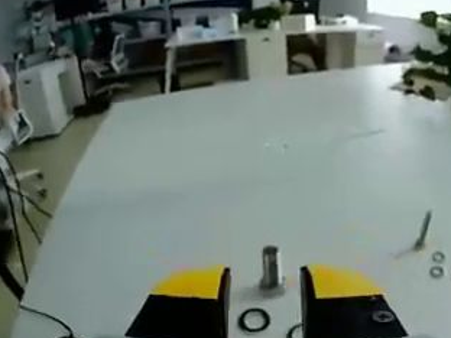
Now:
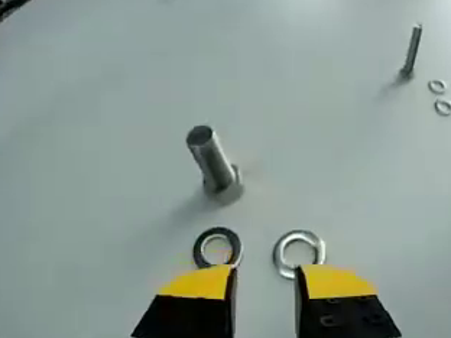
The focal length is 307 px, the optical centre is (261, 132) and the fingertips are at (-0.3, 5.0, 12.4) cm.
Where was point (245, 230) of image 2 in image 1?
[276, 315]
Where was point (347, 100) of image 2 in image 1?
[370, 255]
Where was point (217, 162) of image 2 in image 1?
[275, 270]
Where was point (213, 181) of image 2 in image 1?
[268, 280]
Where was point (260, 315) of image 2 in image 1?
out of view
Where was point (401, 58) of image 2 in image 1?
[417, 232]
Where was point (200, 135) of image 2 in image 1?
[271, 249]
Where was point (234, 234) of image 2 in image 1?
[268, 315]
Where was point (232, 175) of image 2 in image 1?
[279, 281]
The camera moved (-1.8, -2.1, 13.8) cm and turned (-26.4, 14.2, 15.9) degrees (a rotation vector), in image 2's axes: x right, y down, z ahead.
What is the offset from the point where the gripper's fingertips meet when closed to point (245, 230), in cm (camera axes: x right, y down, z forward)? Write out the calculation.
Same point in image 1: (276, 315)
Lens distortion: too large to triangulate
Depth by eye ≈ 21.0 cm
Right of the camera ≈ -1.2 cm
Down from the camera ≈ 7.0 cm
Offset = (right, down, depth) - fingertips = (-1.2, 7.0, 21.0) - (-0.3, 5.0, 12.4) = (-0.9, 2.0, 8.6) cm
Between the fingers? no
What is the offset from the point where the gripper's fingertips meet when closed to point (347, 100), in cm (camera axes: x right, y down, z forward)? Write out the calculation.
Same point in image 1: (370, 255)
Lens distortion: too large to triangulate
Depth by eye ≈ 26.9 cm
Right of the camera ≈ 7.8 cm
Down from the camera ≈ -2.9 cm
Offset = (right, down, depth) - fingertips = (7.8, -2.9, 26.9) - (-0.3, 5.0, 12.4) = (8.1, -7.9, 14.5) cm
Between the fingers? no
